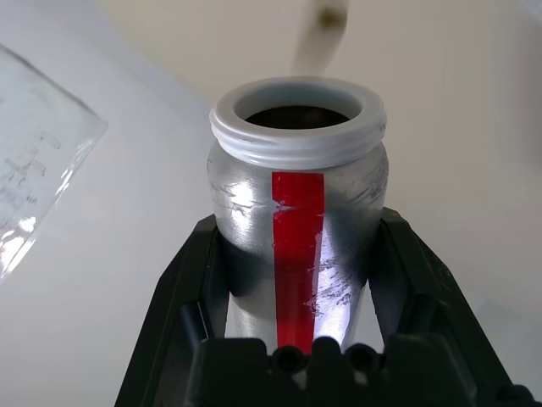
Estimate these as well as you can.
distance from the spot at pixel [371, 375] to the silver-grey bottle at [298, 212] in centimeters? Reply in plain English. In the real scene, the spot at pixel [371, 375] and the silver-grey bottle at [298, 212] are separated by 3.7 centimeters, point to point.
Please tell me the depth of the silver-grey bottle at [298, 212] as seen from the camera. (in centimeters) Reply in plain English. The silver-grey bottle at [298, 212] has a depth from the camera of 7.9 centimeters.
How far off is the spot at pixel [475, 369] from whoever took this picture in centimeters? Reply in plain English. The estimated depth of the spot at pixel [475, 369] from the camera is 6.1 centimeters.
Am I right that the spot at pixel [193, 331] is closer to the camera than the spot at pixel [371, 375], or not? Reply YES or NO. NO.
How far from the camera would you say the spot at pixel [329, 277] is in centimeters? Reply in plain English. From the lens, the spot at pixel [329, 277] is about 9.2 centimeters away.
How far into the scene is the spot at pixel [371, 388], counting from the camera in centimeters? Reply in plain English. The z-distance from the camera to the spot at pixel [371, 388] is 5.5 centimeters.
